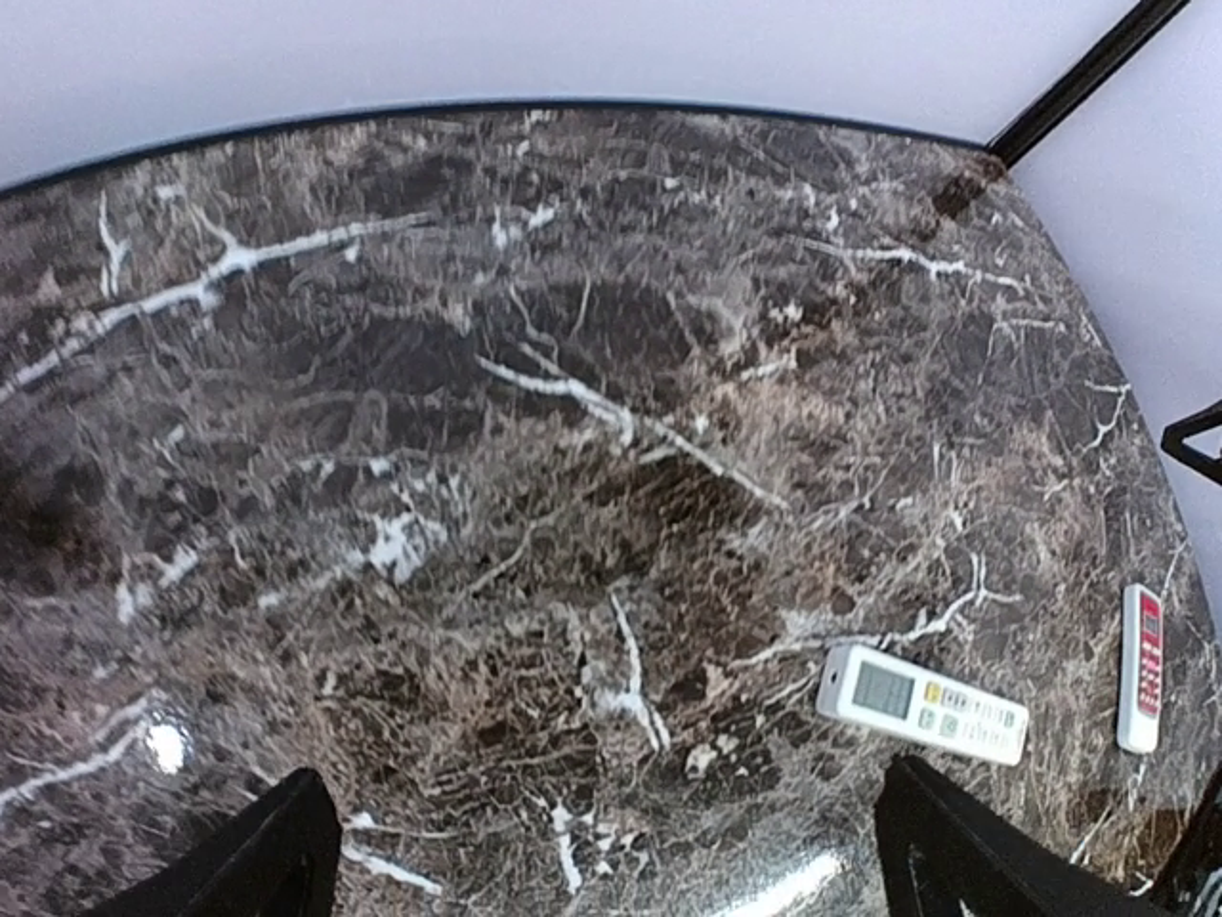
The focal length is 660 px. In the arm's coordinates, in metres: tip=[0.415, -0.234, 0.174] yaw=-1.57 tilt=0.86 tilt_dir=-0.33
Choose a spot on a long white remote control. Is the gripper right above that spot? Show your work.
Long white remote control: at (871, 688)
Spot straight below the gripper: (460, 749)
Offset right in the image: about 0.187 m
Offset up in the image: about 0.018 m
Image right, in the arm's axes = (cos(yaw), sin(yaw)) = (cos(-1.57), sin(-1.57)) = (0.001, -1.000)
Image up, in the arm's axes = (-sin(yaw), cos(yaw)) = (1.000, 0.001)
Move = offset right * image right + offset up * image up = 0.187 * (0.001, -1.000) + 0.018 * (1.000, 0.001) = (0.018, -0.187) m
Goal = tip + move = (0.415, -0.234) + (0.018, -0.187) = (0.433, -0.421) m
Length of the move = sqrt(0.018^2 + (-0.187)^2) = 0.188 m
Lined up (within 0.02 m)? 0.188 >= 0.02, so no
